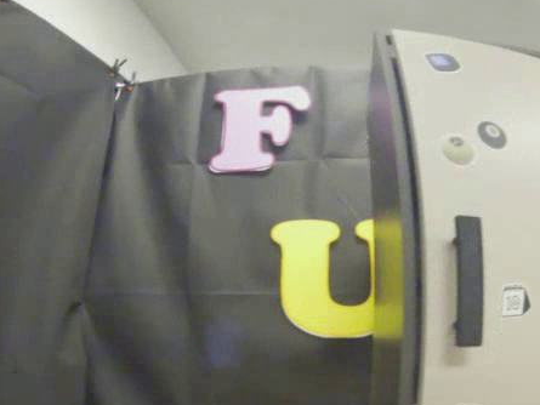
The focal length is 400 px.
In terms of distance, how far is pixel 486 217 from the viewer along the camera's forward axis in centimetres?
42.1

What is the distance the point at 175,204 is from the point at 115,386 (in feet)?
2.003

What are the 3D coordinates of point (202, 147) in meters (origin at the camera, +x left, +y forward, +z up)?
(0.207, 1.186, 0.200)

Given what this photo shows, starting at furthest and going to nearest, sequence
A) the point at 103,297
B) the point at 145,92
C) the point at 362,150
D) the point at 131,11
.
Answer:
the point at 131,11, the point at 145,92, the point at 362,150, the point at 103,297

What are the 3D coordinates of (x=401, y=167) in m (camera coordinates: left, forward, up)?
(-0.168, 0.485, 0.057)

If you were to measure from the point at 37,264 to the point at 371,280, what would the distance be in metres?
0.846

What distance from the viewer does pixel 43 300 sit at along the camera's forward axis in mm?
837

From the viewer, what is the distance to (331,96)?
1.237 meters

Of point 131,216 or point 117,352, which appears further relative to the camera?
point 131,216

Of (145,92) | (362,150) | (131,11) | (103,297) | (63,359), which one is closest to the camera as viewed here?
(63,359)

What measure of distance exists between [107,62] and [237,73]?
0.525 meters

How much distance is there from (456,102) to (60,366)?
1071 millimetres

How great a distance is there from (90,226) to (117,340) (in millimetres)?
394

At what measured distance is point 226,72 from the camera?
134.8 centimetres

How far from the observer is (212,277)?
0.982m

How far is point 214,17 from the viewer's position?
2648mm

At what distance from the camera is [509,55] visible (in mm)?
508

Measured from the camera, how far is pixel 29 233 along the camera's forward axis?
2.798 ft

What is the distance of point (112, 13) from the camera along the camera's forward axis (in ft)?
6.924

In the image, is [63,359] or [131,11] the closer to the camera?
[63,359]

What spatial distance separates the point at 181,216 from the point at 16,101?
24.35 inches

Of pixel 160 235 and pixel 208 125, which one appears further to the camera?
pixel 208 125

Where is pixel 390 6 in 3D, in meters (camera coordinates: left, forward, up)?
(-0.794, 2.281, 1.594)
